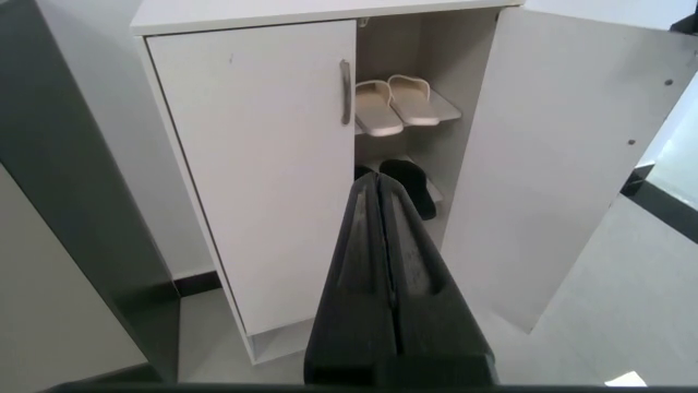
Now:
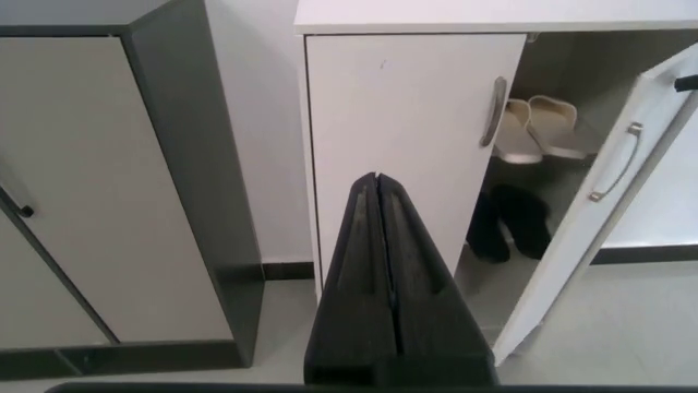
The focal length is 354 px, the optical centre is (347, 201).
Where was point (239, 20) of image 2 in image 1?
[91, 31]
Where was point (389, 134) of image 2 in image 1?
[255, 124]
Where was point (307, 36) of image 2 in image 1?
[147, 37]
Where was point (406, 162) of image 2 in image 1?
[277, 148]
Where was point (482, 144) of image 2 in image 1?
[343, 123]
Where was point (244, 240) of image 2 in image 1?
[146, 258]
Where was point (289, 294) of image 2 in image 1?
[209, 305]
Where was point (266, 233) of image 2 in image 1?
[172, 248]
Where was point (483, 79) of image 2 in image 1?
[327, 63]
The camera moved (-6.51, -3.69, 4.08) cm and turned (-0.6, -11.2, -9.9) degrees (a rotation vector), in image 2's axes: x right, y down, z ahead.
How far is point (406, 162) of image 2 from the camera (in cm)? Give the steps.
Same point in image 1: (277, 148)
Lens distortion: small
Corrected for the turn = (277, 148) rotated by (0.6, 11.2, 9.9) degrees = (357, 140)
Parallax in x = 357 - 406 = -49 px
Pixels from centre = 357 - 347 = 10 px
Depth = (focal length × move right - pixels from centre × move ahead) / parallax = (354 × (-6.51) - 10 × 4.08) / (-49) = (-2304.54 - 40.8) / (-49) = -2345.34 / (-49) = 47.9 cm
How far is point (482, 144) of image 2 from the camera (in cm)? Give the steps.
Same point in image 1: (343, 123)
Lens distortion: small
Corrected for the turn = (343, 123) rotated by (0.6, 11.2, 9.9) degrees = (427, 124)
Parallax in x = 427 - 482 = -55 px
Pixels from centre = 427 - 347 = 80 px
Depth = (focal length × move right - pixels from centre × move ahead) / parallax = (354 × (-6.51) - 80 × 4.08) / (-55) = (-2304.54 - 326.4) / (-55) = -2630.94 / (-55) = 47.8 cm
